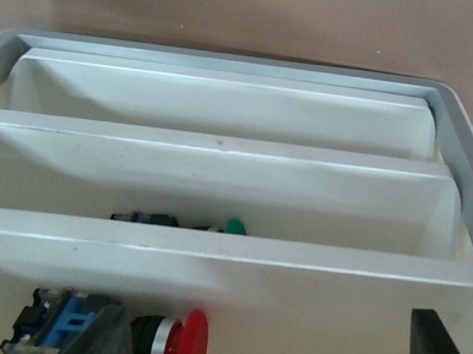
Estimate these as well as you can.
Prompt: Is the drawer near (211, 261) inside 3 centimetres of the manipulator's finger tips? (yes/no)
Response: no

